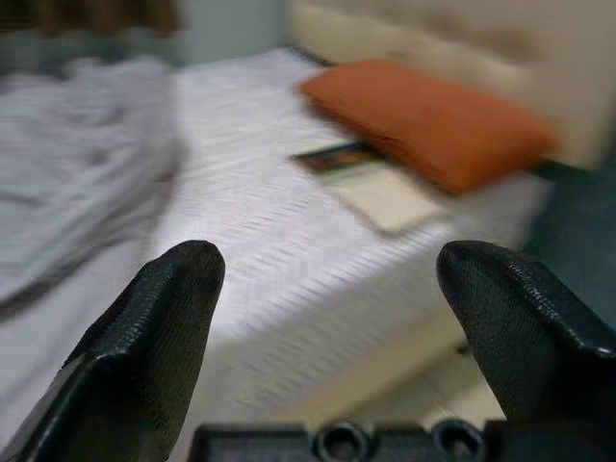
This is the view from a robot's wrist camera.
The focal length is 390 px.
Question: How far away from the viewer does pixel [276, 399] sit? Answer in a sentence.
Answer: That's 54.8cm.

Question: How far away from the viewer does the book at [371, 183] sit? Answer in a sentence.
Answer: That's 66.7cm.

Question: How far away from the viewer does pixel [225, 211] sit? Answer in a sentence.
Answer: That's 59.4cm.

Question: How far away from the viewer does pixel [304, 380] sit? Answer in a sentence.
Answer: That's 56.0cm.

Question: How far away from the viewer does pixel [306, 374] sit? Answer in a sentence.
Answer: That's 55.7cm.

